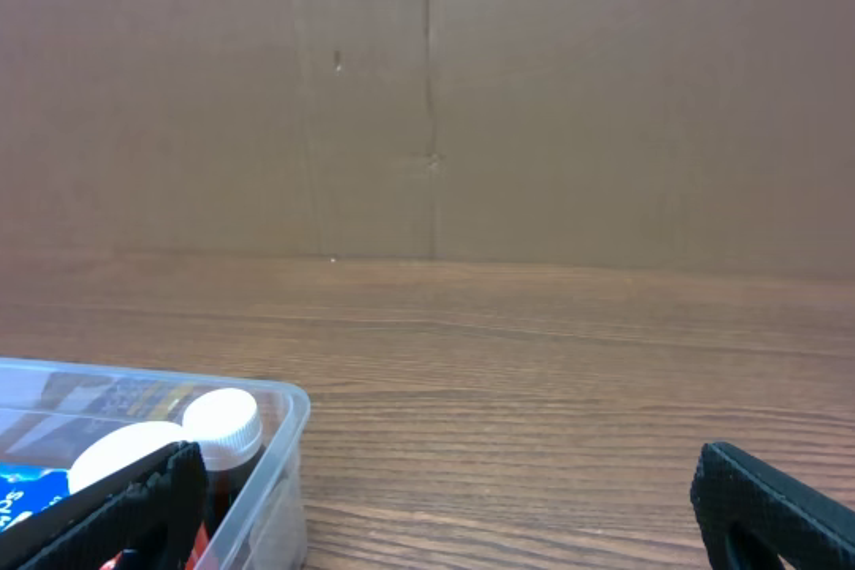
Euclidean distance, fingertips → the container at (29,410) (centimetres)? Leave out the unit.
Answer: 31.3
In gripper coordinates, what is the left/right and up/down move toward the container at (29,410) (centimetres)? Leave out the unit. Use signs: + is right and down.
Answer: -24.0, 11.8
